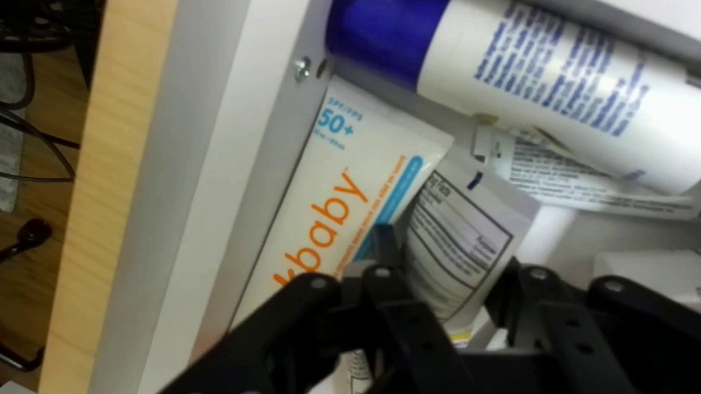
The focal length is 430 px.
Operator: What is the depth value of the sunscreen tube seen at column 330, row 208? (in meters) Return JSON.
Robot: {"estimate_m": 0.176}
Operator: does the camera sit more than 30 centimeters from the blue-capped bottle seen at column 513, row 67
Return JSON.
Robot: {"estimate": false}
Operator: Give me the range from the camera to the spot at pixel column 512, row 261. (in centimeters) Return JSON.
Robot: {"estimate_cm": 13.6}
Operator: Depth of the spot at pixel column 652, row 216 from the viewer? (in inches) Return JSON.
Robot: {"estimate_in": 6.0}
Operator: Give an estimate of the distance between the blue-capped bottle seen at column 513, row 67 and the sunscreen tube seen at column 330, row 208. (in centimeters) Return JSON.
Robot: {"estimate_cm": 8.6}
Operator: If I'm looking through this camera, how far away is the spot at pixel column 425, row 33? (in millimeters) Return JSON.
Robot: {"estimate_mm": 131}
